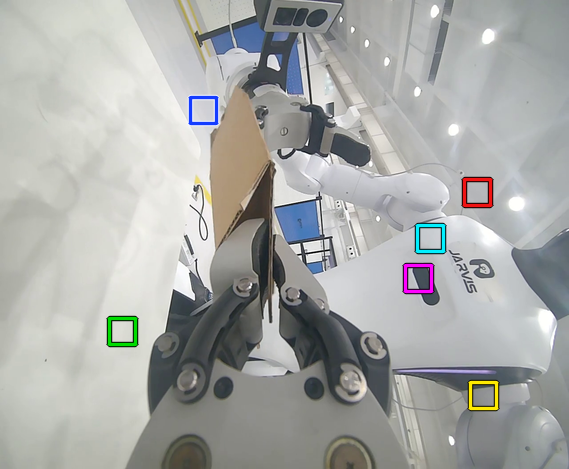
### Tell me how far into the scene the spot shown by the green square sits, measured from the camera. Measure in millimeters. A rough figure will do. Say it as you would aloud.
Two hundred eighty-six millimetres.

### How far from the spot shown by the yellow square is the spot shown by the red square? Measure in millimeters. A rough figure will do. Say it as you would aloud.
Four thousand seven hundred two millimetres.

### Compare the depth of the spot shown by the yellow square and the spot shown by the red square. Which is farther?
The spot shown by the red square.

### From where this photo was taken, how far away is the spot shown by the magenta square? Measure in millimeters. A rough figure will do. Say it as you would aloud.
Three hundred forty-seven millimetres.

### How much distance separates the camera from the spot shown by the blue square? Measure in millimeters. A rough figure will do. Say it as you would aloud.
Two thousand one hundred eighty-five millimetres.

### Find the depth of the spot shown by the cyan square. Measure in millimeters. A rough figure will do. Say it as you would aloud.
Three hundred sixty-five millimetres.

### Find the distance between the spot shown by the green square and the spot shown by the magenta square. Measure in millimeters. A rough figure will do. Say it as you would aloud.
Four hundred sixty-one millimetres.

